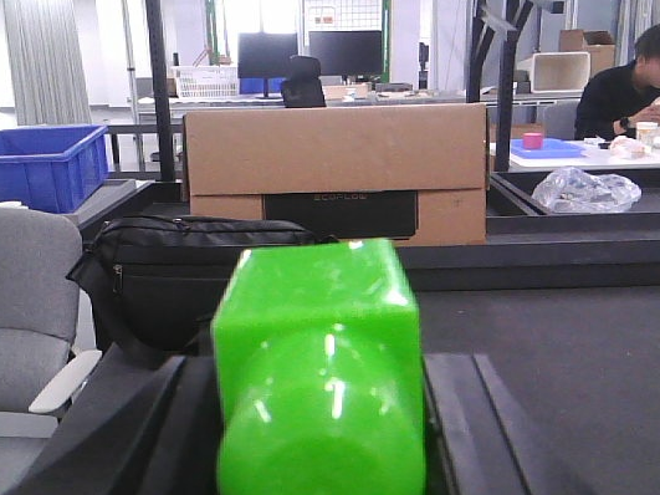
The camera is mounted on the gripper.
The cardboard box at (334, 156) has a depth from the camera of 918 millimetres.
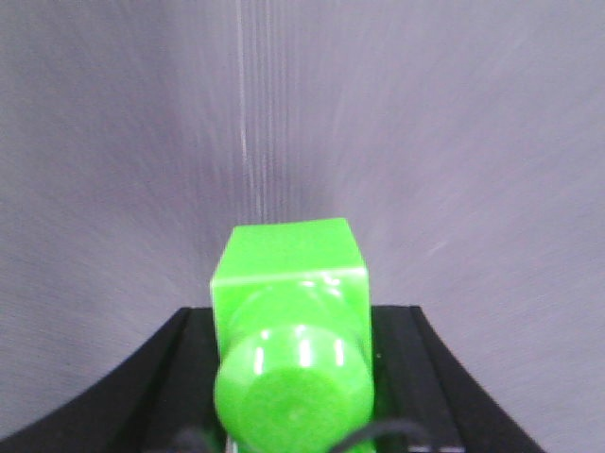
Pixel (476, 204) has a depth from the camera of 180 millimetres.
